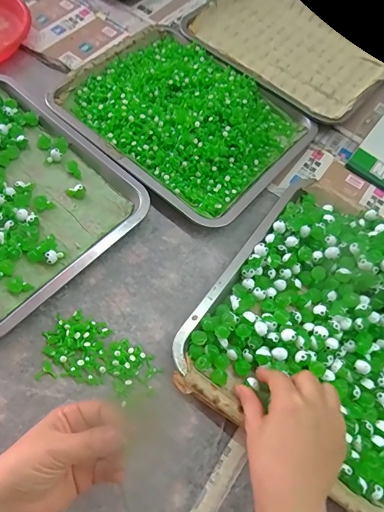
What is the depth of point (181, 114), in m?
0.486
